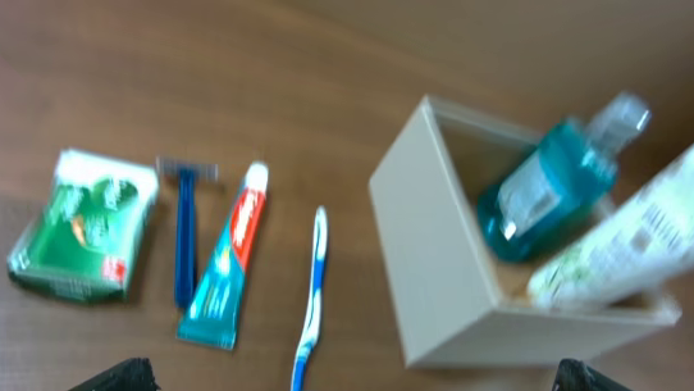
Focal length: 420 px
What does the blue bottle measure lengthwise? Answer in inches. No need to be exact. Tell me briefly. Answer: around 7 in
Can I get the width of the blue bottle? Answer in inches. No need to be exact. Tell me briefly. Answer: Close to 3 in.
How far off is the blue bottle from whoever took this picture? Answer in inches. No need to be exact. Tell me briefly. Answer: About 15 in.
